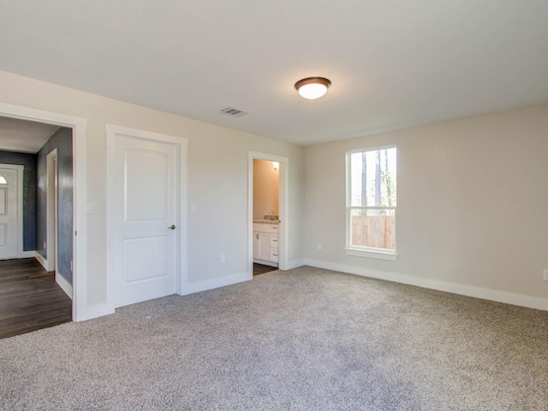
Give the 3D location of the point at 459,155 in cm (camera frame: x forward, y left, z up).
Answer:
(405, -252, 68)

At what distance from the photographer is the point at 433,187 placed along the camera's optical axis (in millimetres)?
4276

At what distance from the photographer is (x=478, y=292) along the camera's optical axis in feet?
12.8

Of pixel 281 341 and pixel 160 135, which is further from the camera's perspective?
pixel 160 135

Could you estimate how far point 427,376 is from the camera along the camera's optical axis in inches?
82.4

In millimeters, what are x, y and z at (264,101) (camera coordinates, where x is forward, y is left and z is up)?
(3259, 119, 1180)

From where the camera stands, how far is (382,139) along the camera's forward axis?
477cm

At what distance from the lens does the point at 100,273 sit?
10.1 feet

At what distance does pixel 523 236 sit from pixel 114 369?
179 inches

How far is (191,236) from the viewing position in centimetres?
393

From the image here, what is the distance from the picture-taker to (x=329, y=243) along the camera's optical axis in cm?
543

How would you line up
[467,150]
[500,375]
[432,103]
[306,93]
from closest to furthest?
[500,375]
[306,93]
[432,103]
[467,150]

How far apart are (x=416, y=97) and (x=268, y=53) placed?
1850mm

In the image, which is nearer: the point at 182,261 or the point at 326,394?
the point at 326,394

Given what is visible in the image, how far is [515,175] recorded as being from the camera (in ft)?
12.1

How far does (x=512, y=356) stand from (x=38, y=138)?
7044 millimetres

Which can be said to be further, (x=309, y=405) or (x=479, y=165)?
(x=479, y=165)

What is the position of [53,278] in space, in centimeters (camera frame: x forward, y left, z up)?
(466, 369, -121)

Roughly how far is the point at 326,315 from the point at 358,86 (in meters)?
2.41

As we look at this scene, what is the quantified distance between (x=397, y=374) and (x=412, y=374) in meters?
0.10

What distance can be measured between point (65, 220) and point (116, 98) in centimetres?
198

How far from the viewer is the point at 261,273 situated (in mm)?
5139

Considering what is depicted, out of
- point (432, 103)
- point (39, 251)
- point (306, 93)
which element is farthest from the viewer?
point (39, 251)
